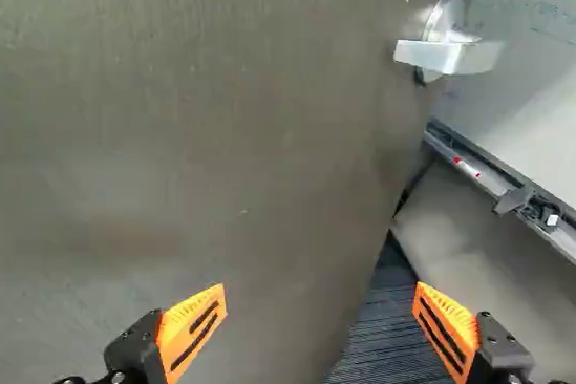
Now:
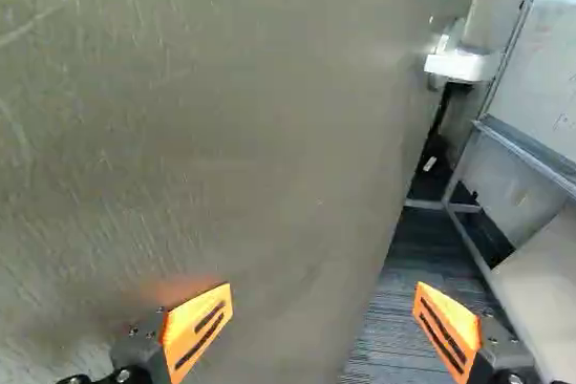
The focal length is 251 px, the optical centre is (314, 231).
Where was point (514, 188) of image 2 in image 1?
hidden
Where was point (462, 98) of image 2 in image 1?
hidden
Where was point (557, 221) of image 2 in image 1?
[431, 168]
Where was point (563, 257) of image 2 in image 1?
[437, 196]
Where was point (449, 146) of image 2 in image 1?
hidden
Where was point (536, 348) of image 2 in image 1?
[426, 272]
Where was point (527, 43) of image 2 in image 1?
hidden
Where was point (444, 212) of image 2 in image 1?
hidden
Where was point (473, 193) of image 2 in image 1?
hidden
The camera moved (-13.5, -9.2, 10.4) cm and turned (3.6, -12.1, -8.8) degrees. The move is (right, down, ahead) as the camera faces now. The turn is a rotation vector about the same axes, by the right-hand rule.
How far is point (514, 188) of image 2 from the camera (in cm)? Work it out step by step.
Same point in image 1: hidden, so can't triangulate
Depth by eye ≈ 149.0 cm
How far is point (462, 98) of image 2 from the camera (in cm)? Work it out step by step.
Same point in image 1: hidden, so can't triangulate
Depth by eye ≈ 224.2 cm
